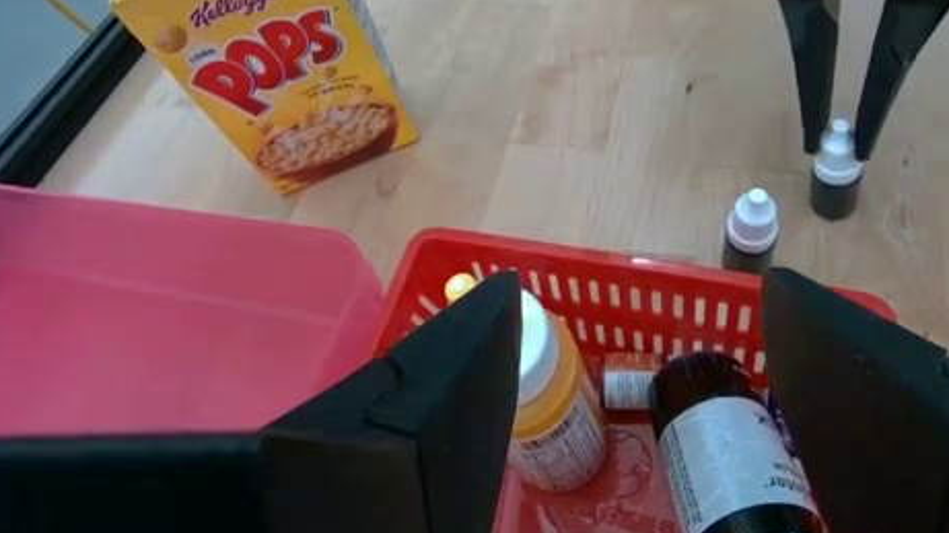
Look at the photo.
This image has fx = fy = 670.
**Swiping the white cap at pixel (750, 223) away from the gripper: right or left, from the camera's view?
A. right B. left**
A.

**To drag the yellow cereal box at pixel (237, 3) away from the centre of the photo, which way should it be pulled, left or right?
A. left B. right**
A.

